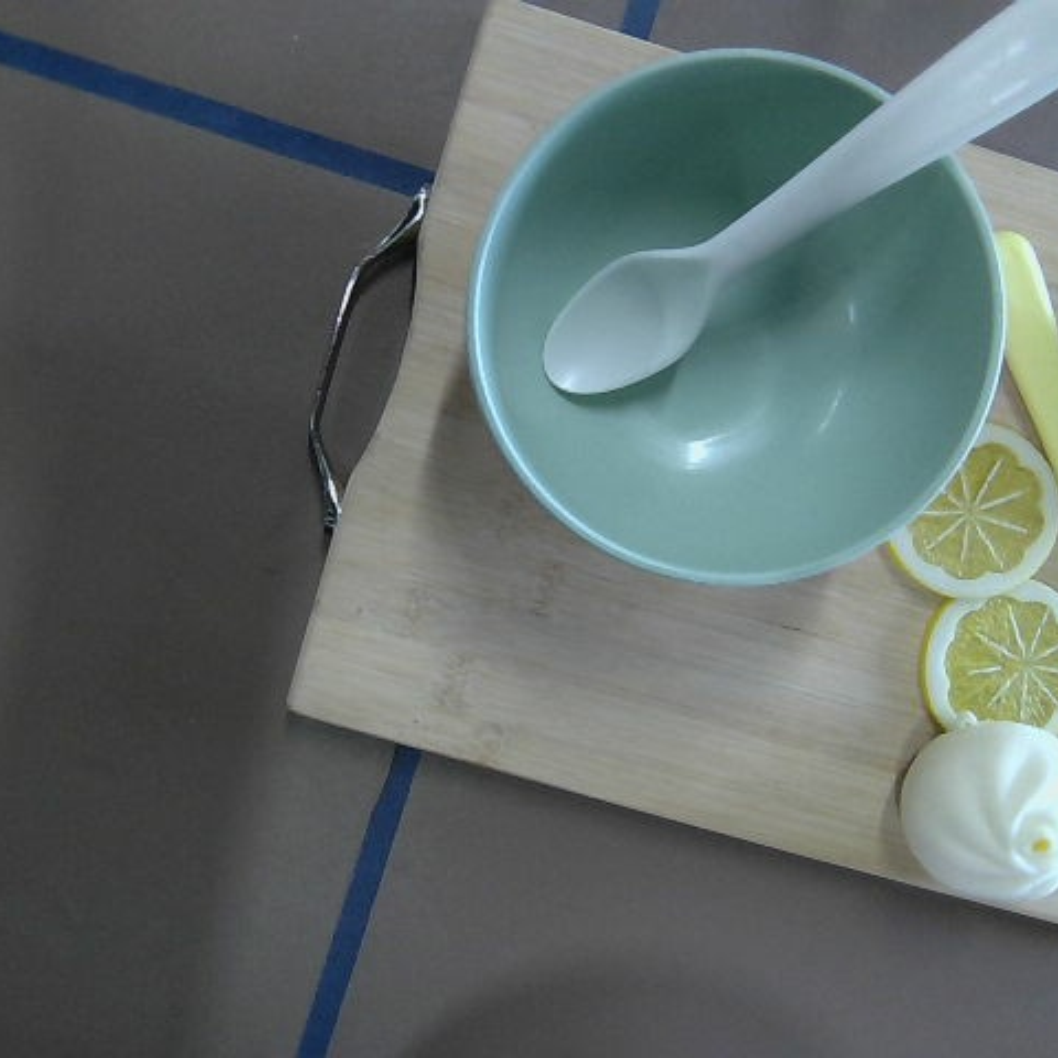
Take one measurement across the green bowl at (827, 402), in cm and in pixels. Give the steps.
True size ≈ 13.5 cm
Edges: (548, 132), (922, 506)
Apparent size = √((922 - 548)² + (506 - 132)²) = 529 px
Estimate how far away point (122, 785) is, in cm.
33.8
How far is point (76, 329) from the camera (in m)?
0.330
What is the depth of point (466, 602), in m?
0.330
